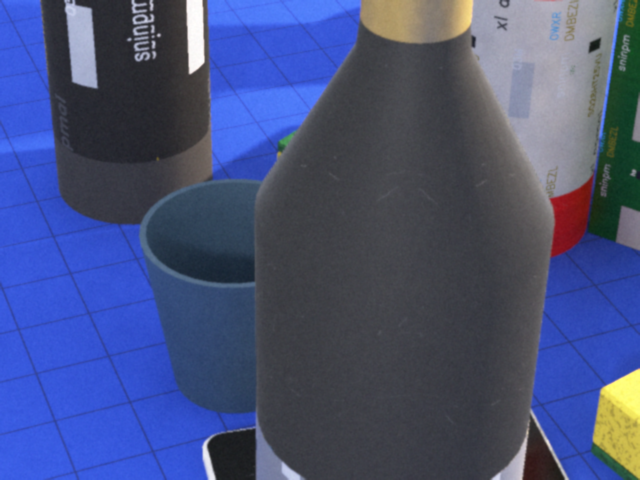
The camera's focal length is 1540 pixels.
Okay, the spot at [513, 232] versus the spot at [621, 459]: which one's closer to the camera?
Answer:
spot at [513, 232]
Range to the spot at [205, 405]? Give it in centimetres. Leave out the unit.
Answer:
72.4
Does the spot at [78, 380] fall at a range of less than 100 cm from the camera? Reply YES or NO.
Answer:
YES
